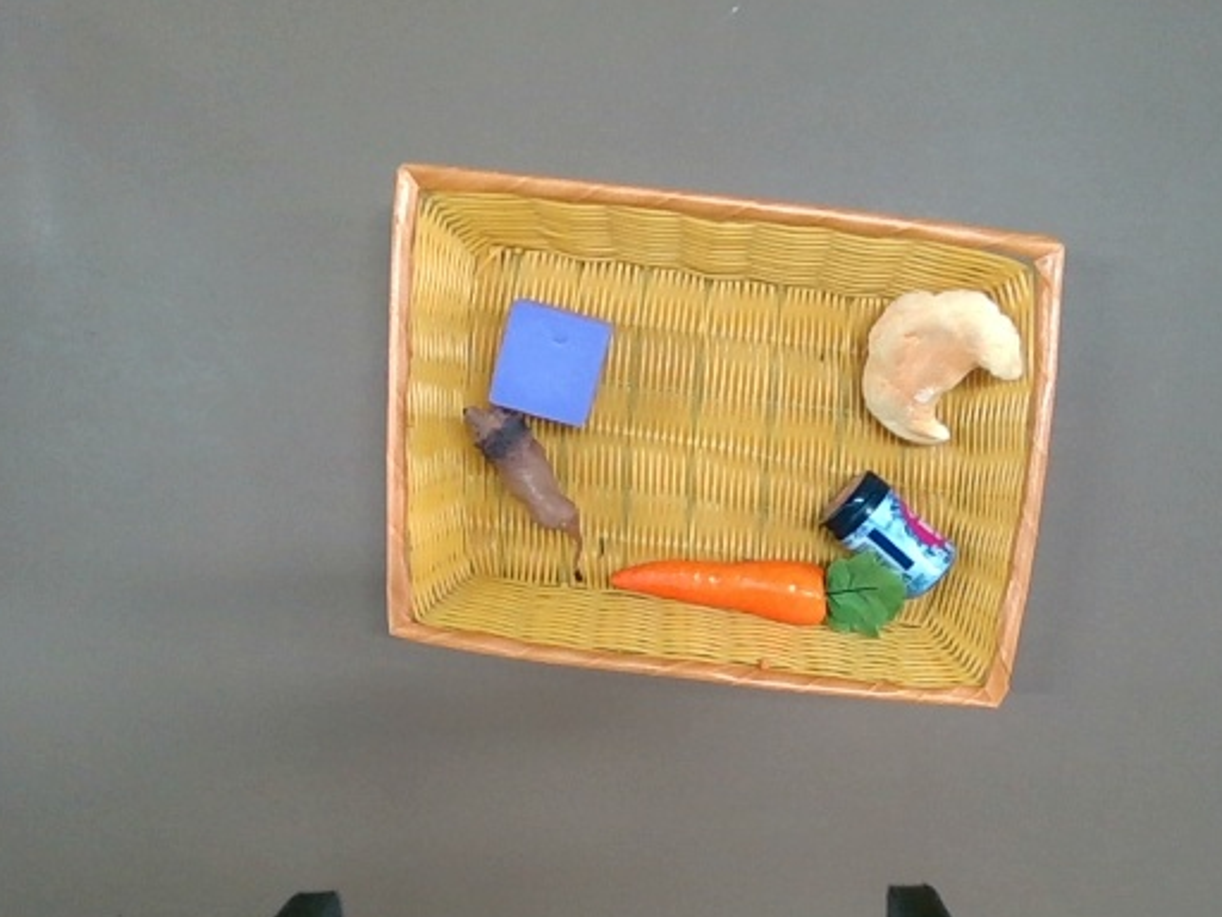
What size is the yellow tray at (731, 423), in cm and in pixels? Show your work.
Physical size ≈ 39.6 cm
Edge pixels: (389, 402), (1044, 475)
Size in the image = √((1044 - 389)² + (475 - 402)²) = 659 px
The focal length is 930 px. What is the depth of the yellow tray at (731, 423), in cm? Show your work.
Distance from the camera = focal length × physical size / size in the image = 930 × 39.6 / 659 = 55.9 cm
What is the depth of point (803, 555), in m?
0.625
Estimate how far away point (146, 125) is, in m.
0.591
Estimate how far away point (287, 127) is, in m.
0.590
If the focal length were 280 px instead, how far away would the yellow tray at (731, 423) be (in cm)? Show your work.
Distance from the camera = focal length × physical size / size in the image = 280 × 39.6 / 659 = 16.8 cm
